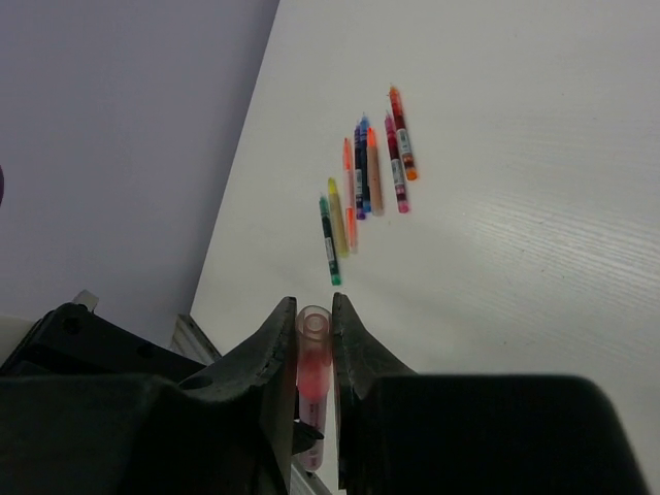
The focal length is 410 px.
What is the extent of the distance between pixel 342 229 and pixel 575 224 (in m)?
0.247

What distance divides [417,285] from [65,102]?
55.8cm

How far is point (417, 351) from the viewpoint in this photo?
0.379 meters

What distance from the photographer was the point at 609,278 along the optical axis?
27.3 cm

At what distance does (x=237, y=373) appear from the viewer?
7.8cm

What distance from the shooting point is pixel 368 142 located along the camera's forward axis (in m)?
0.461

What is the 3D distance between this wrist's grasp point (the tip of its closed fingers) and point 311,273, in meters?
0.362

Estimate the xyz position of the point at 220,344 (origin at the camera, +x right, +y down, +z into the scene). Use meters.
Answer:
(-0.180, 0.152, 0.654)

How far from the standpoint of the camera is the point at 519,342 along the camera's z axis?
0.312 metres

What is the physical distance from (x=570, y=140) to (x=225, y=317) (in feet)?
1.746

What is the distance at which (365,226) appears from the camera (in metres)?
0.454

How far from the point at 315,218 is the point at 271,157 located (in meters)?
0.160

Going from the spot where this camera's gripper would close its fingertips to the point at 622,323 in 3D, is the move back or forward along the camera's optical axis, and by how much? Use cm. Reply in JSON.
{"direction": "forward", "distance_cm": 11.5}

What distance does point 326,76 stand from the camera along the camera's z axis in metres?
0.549

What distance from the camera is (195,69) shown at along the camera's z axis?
26.20 inches

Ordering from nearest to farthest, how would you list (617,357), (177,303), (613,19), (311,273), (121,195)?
(617,357) < (613,19) < (311,273) < (121,195) < (177,303)

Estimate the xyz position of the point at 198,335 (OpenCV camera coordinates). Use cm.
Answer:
(-23.8, 15.2, 72.5)

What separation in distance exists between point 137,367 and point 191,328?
0.609m

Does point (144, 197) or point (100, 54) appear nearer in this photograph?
point (100, 54)

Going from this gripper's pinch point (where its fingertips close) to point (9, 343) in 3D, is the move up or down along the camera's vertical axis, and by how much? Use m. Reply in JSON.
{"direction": "down", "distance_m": 0.021}

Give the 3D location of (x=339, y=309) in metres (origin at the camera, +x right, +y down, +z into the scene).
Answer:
(0.002, 0.018, 0.122)

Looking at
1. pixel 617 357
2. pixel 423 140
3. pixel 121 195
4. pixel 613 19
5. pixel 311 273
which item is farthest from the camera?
pixel 121 195

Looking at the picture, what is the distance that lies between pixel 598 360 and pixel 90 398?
31.7 cm

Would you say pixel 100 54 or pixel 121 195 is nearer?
pixel 100 54

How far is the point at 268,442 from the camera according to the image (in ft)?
0.231

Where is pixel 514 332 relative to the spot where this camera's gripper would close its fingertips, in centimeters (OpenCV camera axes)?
(14.7, 4.5, 16.7)
